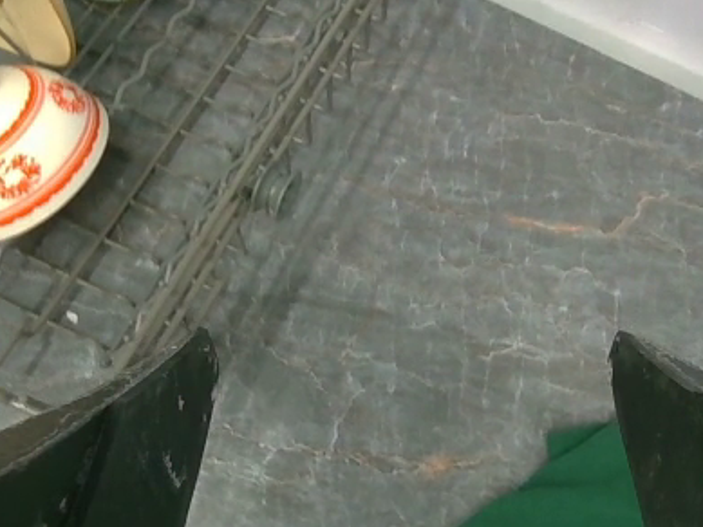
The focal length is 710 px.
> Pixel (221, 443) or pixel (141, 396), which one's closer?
Pixel (141, 396).
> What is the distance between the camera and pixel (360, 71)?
50.4 centimeters.
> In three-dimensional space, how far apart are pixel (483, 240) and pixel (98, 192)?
24.8 centimeters.
